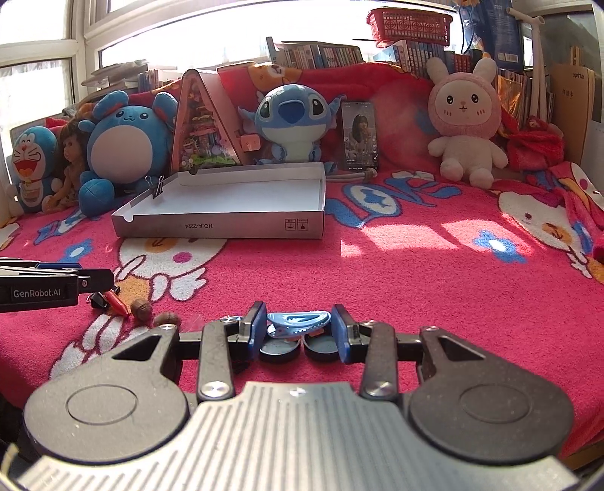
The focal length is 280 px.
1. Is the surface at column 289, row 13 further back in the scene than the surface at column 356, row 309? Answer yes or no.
yes
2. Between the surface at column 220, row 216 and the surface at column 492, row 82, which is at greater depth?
the surface at column 492, row 82
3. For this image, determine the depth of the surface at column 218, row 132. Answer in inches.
~20.4 in
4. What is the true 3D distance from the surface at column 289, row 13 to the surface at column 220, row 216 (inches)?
~28.9 in
